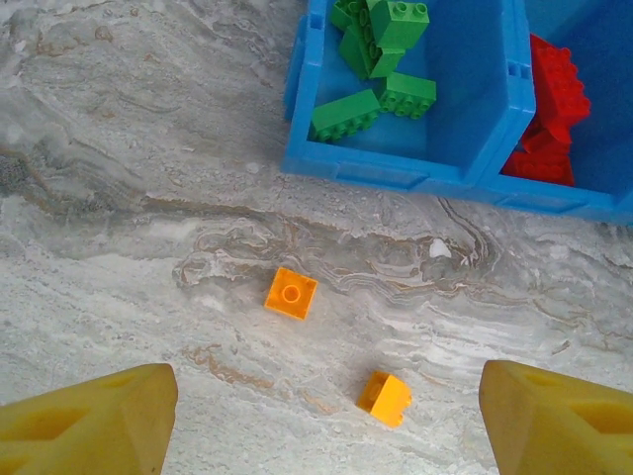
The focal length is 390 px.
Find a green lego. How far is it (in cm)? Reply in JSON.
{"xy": [346, 116], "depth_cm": 31.8}
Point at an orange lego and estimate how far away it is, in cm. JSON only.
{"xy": [291, 294], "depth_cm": 29.1}
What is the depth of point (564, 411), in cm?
6.5
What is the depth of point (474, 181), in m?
0.304
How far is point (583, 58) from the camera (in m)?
0.391
